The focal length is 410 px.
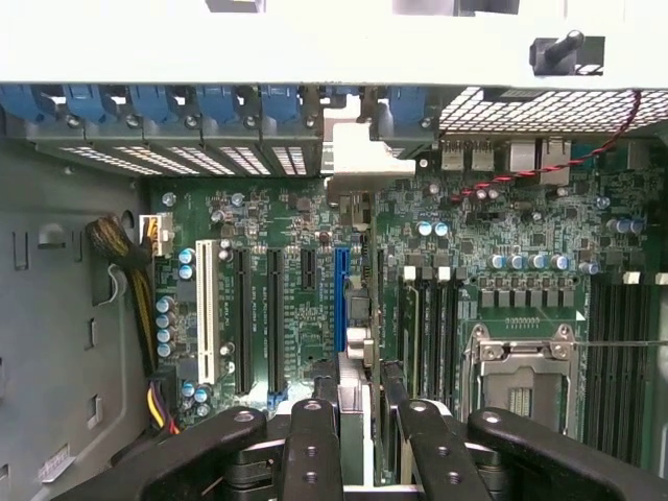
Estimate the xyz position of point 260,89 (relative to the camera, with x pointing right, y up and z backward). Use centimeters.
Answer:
(-2.4, 5.4, -13.3)

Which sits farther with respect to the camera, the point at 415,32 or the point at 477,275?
the point at 477,275

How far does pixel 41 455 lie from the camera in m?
0.158

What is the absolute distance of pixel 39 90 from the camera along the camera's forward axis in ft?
0.414

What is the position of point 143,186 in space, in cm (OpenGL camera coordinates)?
(-11.2, 4.1, -24.2)

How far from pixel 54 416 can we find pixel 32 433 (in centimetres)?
1.3

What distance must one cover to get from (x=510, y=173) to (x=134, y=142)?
0.190 meters

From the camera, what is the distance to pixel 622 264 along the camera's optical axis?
256 millimetres

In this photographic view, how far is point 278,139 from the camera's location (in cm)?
14.1

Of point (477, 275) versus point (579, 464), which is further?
point (477, 275)

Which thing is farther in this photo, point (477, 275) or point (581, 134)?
point (477, 275)

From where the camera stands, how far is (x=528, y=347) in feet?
0.841

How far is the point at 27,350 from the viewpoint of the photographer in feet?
0.497

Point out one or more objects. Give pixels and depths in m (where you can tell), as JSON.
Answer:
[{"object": "gpu", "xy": [355, 346]}, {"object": "motherboard", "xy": [293, 303], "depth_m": 0.254}]

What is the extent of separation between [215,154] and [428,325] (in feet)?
0.531

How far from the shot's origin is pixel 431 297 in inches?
9.99

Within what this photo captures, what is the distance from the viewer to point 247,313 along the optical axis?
9.89 inches

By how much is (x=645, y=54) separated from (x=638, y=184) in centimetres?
19.0
